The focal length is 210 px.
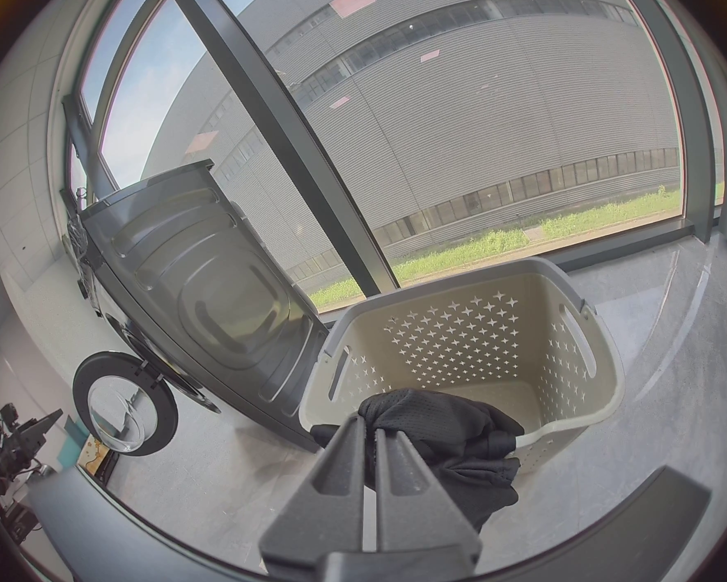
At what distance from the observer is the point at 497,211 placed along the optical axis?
0.621 metres

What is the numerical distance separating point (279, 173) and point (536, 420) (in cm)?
106.5

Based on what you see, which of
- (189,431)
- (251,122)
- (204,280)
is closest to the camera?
(204,280)

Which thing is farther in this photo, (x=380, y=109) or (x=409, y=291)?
(x=380, y=109)

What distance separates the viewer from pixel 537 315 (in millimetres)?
301

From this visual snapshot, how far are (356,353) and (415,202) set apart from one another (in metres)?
0.534

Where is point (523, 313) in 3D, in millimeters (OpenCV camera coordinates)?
(283, 37, 323)

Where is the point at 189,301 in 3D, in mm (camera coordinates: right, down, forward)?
(-365, 18, 372)

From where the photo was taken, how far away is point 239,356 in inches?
17.29

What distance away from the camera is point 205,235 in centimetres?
43.5

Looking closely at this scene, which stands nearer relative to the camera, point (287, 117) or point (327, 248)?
point (287, 117)

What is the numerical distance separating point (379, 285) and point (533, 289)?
0.533 m

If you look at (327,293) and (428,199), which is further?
(327,293)

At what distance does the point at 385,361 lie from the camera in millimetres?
470

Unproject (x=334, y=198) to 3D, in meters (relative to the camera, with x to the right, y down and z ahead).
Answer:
(-0.091, -0.293, 0.648)

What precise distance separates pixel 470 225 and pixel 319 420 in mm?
724

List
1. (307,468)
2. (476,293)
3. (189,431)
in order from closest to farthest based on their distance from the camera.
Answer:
(476,293) < (307,468) < (189,431)

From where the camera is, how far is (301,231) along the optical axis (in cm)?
84.4

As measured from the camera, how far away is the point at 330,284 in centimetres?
98.5

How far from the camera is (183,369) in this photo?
0.329 meters

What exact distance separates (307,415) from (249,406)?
267mm

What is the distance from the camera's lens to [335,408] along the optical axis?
1.062 ft

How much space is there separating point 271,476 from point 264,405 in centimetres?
36.0
